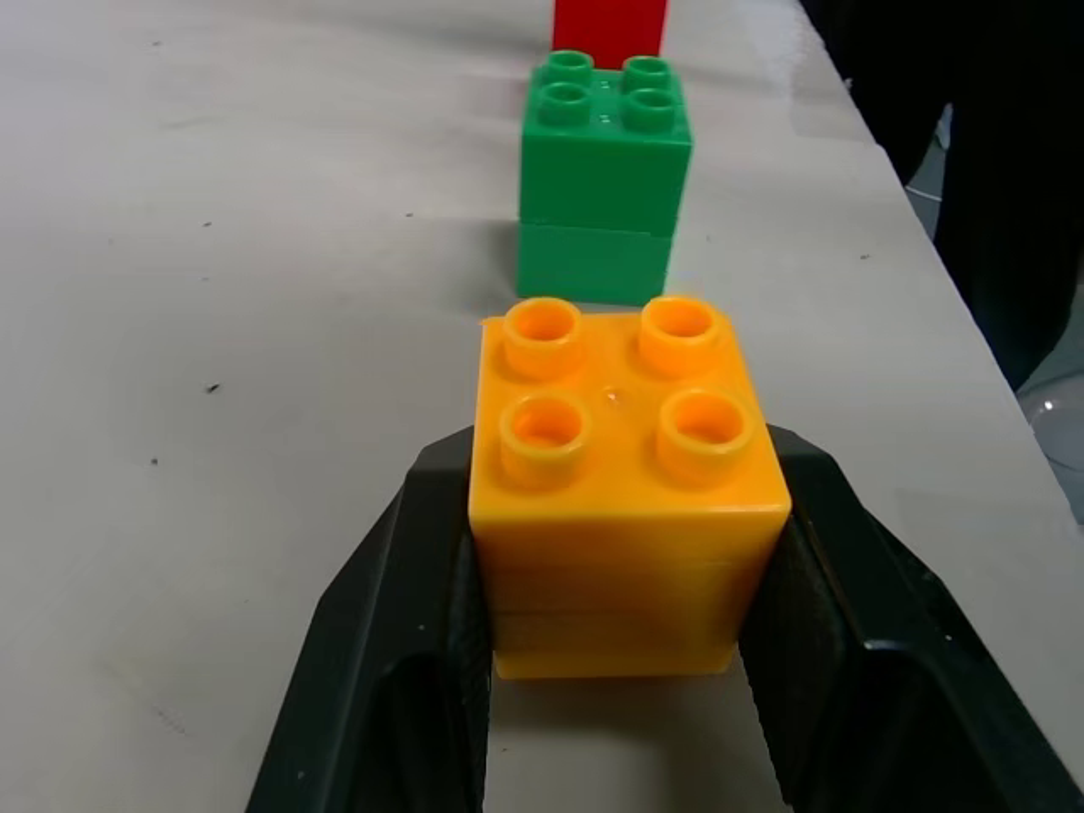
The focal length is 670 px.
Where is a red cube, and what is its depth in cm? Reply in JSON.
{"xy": [610, 26], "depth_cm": 17.4}
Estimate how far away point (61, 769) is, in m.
0.076
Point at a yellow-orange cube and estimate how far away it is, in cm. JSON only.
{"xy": [629, 508], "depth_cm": 6.6}
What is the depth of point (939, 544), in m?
0.102
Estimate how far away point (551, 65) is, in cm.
12.8
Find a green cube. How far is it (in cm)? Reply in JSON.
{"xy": [603, 170], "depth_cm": 11.8}
